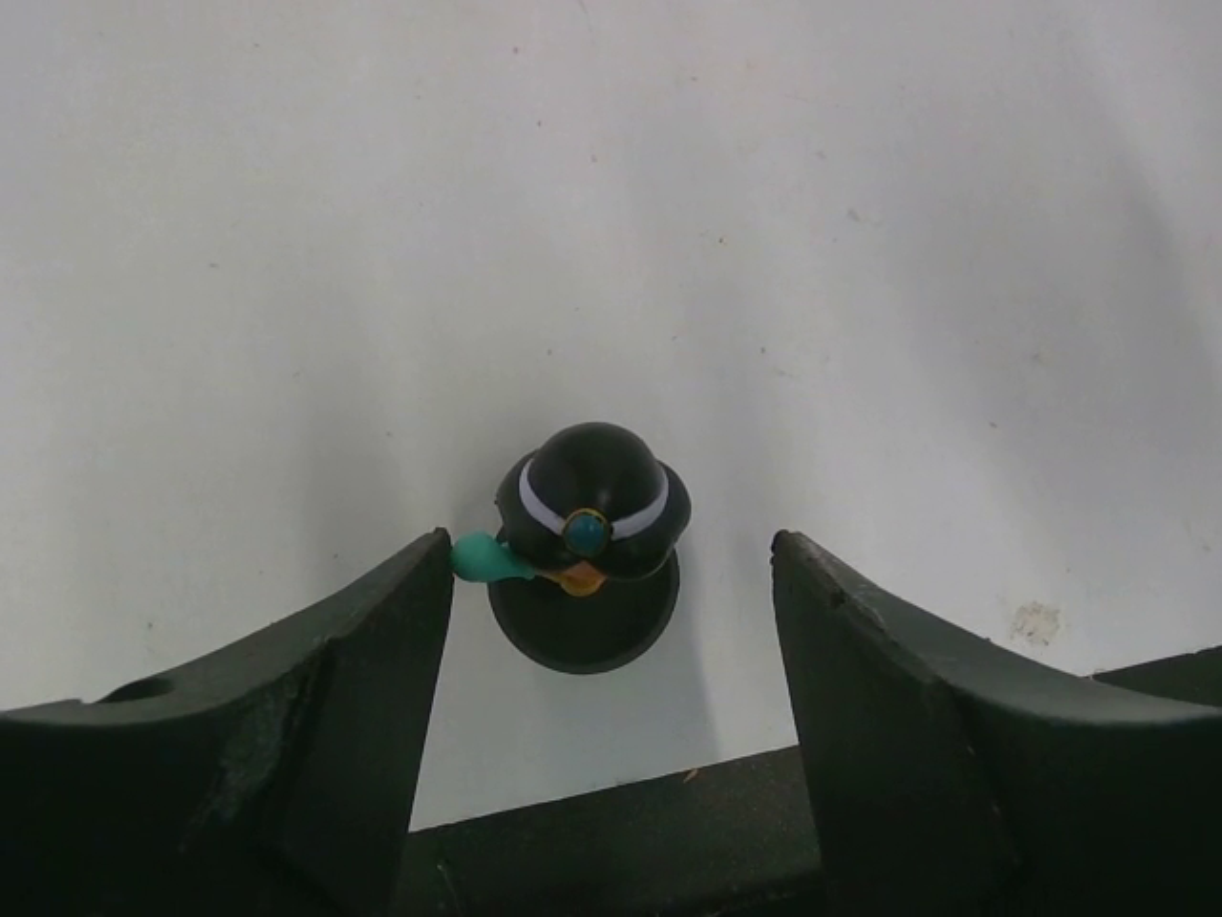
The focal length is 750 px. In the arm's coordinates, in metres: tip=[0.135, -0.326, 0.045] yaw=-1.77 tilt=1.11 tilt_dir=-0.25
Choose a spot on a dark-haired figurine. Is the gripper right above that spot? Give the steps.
Dark-haired figurine: at (579, 568)
Where the gripper would land: (608, 552)
Error right in the image: about -0.006 m
Error up in the image: about -0.004 m
Image right, in the arm's axes = (cos(yaw), sin(yaw)) = (cos(-1.77), sin(-1.77)) = (-0.198, -0.980)
Image up, in the arm's axes = (-sin(yaw), cos(yaw)) = (0.980, -0.198)
Move = error right * image right + error up * image up = -0.006 * (-0.198, -0.980) + (-0.004) * (0.980, -0.198) = (-0.003, 0.007) m
New position = tip + move = (0.135, -0.326) + (-0.003, 0.007) = (0.132, -0.319) m
Distance to move = sqrt((-0.003)^2 + 0.007^2) = 0.008 m
Lined up (within 0.02 m)? 0.008 < 0.02, so yes
